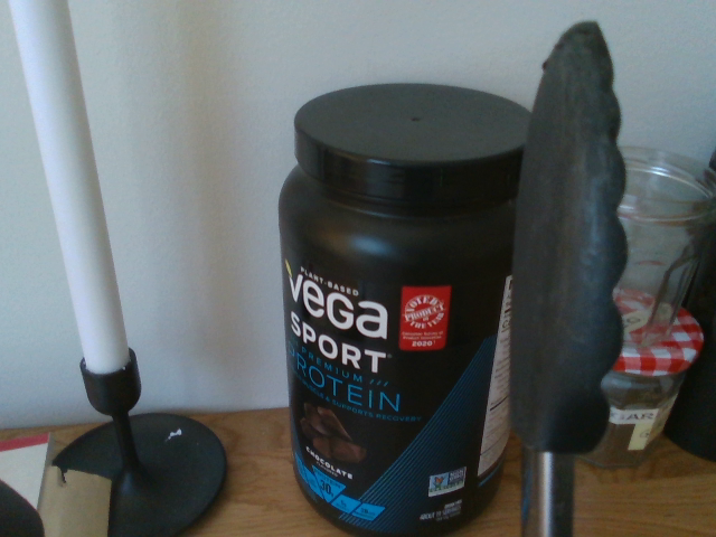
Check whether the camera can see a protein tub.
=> Yes
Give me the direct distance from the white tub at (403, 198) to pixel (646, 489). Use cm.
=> No white tub visible
